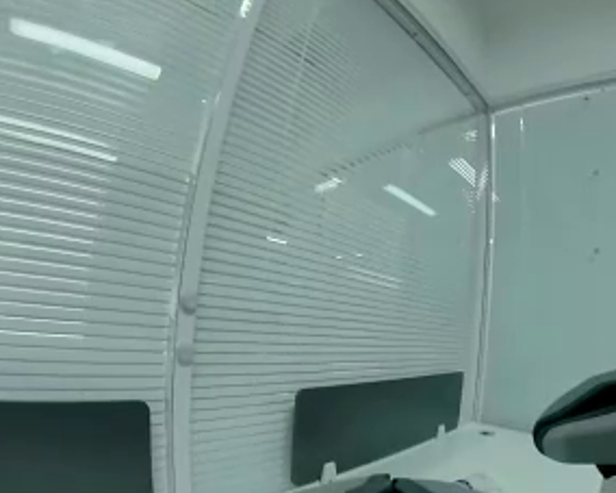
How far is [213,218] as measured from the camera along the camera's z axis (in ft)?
2.20

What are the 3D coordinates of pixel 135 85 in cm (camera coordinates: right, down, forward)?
(-32.7, -30.5, 60.0)

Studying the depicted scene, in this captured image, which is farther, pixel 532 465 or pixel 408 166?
pixel 408 166

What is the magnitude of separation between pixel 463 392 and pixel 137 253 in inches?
47.84

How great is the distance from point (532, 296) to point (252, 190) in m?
1.17

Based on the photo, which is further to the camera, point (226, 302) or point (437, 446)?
point (437, 446)

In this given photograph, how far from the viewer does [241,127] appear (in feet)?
2.41

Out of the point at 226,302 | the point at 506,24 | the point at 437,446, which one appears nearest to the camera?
the point at 226,302

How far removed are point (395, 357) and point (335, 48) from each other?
3.084 ft

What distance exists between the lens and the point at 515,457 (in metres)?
0.75

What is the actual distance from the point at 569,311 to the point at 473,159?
804mm

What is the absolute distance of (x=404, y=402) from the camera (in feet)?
2.87

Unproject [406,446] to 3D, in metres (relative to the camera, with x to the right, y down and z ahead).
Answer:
(0.288, 0.615, 0.854)

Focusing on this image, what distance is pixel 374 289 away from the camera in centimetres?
90.9

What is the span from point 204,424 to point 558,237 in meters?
1.42

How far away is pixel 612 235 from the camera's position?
94.7 cm

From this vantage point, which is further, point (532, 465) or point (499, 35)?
point (499, 35)

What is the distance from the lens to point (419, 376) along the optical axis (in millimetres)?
930

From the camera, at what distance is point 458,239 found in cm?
123.4

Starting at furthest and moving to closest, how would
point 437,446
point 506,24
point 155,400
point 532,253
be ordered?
point 506,24
point 532,253
point 437,446
point 155,400

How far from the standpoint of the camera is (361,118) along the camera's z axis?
96.4 cm

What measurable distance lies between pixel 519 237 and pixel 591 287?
1.283 feet

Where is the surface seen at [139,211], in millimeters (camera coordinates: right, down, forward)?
(-297, -68, 585)
